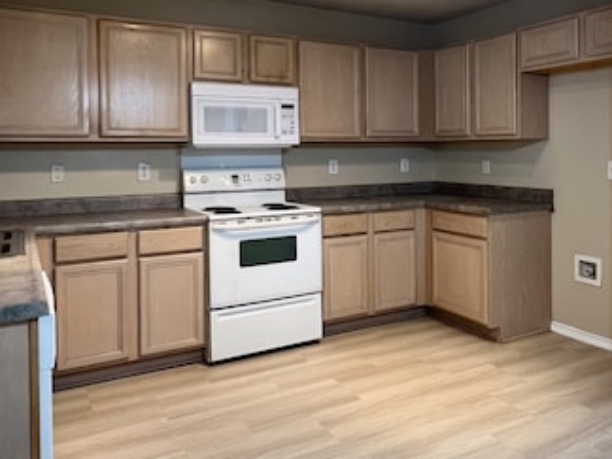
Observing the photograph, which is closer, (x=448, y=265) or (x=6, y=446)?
(x=6, y=446)

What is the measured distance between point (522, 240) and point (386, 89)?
1.52 m

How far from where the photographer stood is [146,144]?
3.81 metres

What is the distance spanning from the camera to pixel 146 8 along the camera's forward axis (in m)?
3.71

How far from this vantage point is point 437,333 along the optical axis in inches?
158

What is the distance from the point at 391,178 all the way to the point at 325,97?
1.08 metres

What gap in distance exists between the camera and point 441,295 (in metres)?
4.14

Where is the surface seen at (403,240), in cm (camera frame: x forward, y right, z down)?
(415, 73, 7)

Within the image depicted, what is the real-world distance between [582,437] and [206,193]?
2642 mm

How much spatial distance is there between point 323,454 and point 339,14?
10.6ft

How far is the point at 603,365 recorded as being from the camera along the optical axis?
3315mm

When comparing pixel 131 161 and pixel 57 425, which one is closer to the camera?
pixel 57 425

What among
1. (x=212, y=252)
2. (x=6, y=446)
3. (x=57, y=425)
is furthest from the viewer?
(x=212, y=252)

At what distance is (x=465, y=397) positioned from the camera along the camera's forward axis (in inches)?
118

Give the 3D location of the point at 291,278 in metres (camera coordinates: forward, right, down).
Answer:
(3.73, -0.07, 0.30)

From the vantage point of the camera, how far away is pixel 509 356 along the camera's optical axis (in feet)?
11.6

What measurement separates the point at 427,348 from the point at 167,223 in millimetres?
1816

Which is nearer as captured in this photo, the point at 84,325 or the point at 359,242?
the point at 84,325

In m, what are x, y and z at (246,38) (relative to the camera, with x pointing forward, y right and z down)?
(3.72, -0.39, -1.29)

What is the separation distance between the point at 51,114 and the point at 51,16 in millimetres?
557

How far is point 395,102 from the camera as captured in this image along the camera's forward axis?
432 centimetres

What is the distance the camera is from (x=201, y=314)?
3.56 metres

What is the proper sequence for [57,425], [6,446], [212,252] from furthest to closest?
[212,252], [57,425], [6,446]
